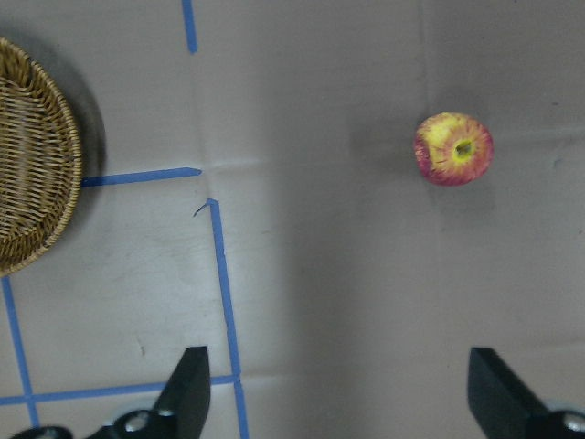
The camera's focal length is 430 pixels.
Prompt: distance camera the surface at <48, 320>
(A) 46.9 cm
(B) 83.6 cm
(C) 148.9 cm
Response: (A) 46.9 cm

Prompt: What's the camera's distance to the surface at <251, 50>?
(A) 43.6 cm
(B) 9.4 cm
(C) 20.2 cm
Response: (A) 43.6 cm

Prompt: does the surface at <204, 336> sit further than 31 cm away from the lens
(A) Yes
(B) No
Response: (A) Yes

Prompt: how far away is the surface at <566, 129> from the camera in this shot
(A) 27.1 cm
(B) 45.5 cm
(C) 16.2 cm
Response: (B) 45.5 cm

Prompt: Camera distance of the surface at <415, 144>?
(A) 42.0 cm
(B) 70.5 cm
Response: (A) 42.0 cm

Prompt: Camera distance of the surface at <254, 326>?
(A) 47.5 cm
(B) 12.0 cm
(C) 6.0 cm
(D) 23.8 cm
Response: (A) 47.5 cm

